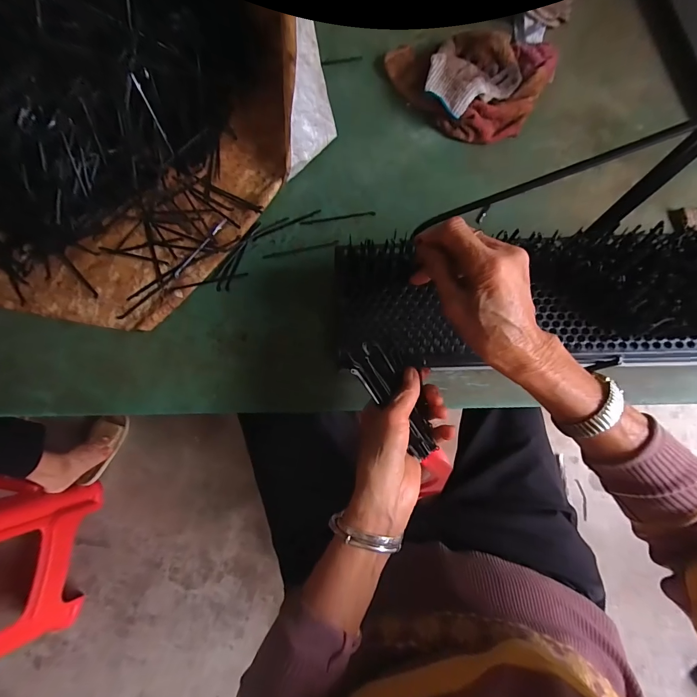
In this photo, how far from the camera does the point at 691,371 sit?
454 mm

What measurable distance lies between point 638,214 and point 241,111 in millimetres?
628

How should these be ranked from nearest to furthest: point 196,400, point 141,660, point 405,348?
point 405,348, point 196,400, point 141,660

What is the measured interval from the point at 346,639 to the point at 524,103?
703 millimetres

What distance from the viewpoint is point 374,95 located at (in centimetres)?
56.9

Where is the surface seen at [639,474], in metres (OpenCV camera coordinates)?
(0.228, 0.099, 0.271)

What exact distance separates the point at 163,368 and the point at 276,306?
17.3 cm

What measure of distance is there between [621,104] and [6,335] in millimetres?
998

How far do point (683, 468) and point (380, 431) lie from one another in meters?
0.231

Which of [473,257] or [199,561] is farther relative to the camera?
[199,561]

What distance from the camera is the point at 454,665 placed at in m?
0.264

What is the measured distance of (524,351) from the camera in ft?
0.883

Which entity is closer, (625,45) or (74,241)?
(74,241)

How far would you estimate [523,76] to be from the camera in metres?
0.538

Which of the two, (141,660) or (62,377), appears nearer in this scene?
(62,377)

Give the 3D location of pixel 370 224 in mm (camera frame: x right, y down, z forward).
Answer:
(33, -187, 525)

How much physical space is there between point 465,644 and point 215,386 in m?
0.390

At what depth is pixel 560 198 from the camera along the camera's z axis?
535 millimetres

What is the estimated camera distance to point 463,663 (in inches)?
10.39

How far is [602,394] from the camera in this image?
0.277m

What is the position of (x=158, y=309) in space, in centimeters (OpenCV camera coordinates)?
(-26.3, -5.4, 48.2)

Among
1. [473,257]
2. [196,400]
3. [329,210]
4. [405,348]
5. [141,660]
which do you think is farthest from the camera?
[141,660]

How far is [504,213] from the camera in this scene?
0.531 meters
